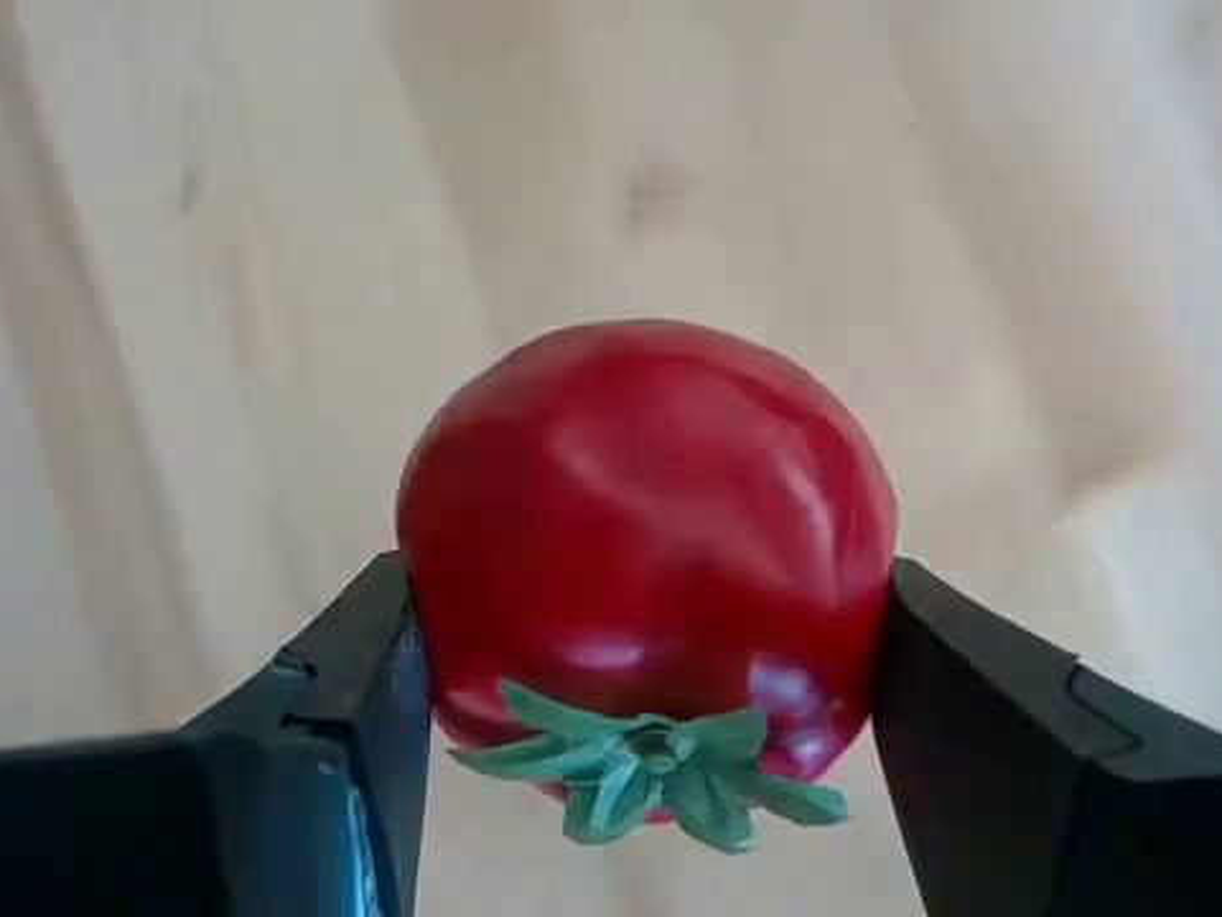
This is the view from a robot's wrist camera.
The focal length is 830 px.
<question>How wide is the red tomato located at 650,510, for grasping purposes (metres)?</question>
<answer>0.054 m</answer>
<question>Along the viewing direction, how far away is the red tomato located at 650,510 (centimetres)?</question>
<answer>8.5 cm</answer>
